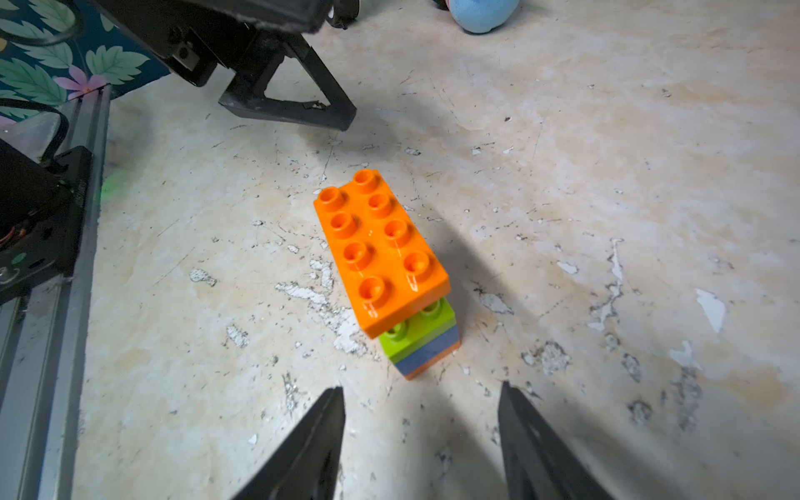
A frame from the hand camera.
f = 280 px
does the gripper's pointing line pass within 3 centimeters of the lime-green brick near column 431, row 321
Write 1 for yes and 0 for no. 1
In this picture, how far from the camera is the lime-green brick near column 431, row 321? Roughly is fine. 11 centimeters
Estimate the sideways and vertical offset of the top orange brick near column 396, row 280 from the gripper's line of sight. Roughly is fine. left by 1 centimeter, up by 4 centimeters
